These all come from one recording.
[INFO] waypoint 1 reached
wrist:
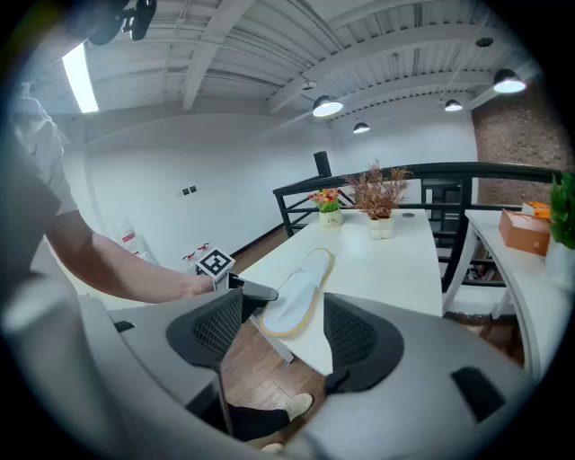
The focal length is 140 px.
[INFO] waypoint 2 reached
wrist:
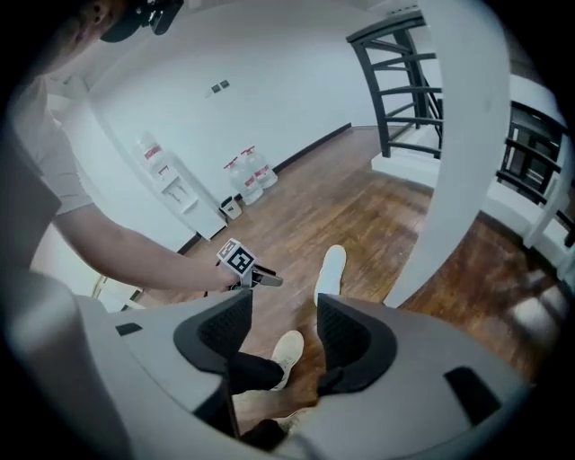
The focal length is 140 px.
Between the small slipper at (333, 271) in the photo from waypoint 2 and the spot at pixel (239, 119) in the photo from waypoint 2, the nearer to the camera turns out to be the small slipper at (333, 271) in the photo from waypoint 2.
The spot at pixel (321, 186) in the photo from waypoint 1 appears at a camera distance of 1.046 metres.
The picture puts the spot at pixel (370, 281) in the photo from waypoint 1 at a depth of 0.313 metres.
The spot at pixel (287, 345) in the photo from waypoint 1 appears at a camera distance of 0.227 metres.
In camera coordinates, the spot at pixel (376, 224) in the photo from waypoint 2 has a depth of 0.694 metres.
